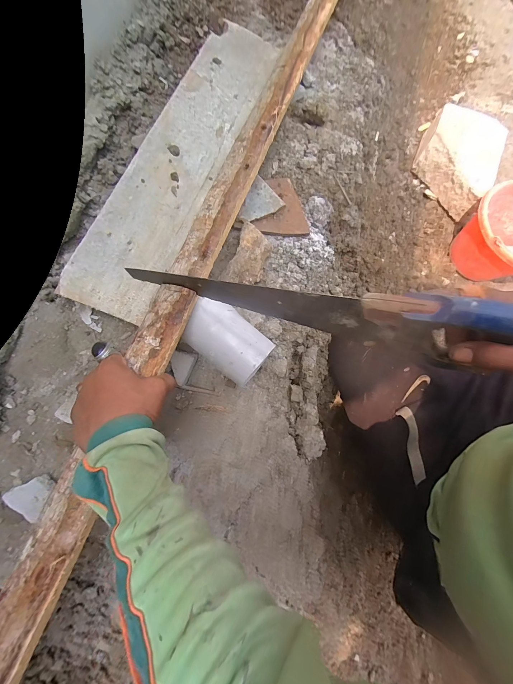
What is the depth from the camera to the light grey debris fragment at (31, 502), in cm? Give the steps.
Opposite edges: (47, 475), (19, 514)
Real size across the line of sight ≈ 7.5 cm
Size in pixels = √((47 − 19)² + (514 − 475)²) = 48 px
Focal length ≈ 270 px
Depth = focal length × real size / size in pixels = 270 × 7.5 / 48 = 42.2 cm
